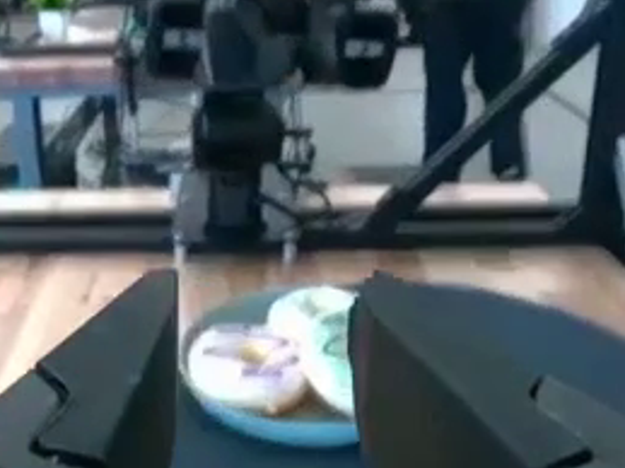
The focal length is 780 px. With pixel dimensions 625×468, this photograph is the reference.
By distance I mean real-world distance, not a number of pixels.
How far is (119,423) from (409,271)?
714 millimetres

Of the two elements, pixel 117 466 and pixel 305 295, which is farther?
pixel 305 295

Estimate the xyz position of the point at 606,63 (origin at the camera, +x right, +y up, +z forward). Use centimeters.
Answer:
(27.4, 16.2, 76.7)

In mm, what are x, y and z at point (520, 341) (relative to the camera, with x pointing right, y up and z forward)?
(159, -83, 645)

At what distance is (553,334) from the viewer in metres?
0.66

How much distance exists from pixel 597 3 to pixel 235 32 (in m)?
0.38

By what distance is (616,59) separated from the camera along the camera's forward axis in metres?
0.77

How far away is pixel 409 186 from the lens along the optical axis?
79.6 centimetres

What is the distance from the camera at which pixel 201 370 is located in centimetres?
54.5

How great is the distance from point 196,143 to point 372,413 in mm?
662

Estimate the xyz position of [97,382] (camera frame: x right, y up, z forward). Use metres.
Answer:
(-0.020, -0.014, 0.071)

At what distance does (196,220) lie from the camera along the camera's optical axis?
0.80 metres

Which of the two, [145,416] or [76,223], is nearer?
[145,416]

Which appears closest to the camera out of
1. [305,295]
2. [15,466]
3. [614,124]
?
[15,466]

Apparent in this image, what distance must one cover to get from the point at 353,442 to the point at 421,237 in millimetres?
331

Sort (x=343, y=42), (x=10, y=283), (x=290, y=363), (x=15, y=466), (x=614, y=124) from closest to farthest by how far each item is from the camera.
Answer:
(x=15, y=466) < (x=290, y=363) < (x=343, y=42) < (x=10, y=283) < (x=614, y=124)

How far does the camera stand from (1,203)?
0.88m

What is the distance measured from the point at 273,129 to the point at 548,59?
0.27 meters

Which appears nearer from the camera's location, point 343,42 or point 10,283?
point 343,42

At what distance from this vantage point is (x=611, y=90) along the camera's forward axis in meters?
0.78

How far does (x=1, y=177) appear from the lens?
2.07 metres

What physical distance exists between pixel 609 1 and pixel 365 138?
9.176 feet

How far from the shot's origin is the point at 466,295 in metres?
0.72
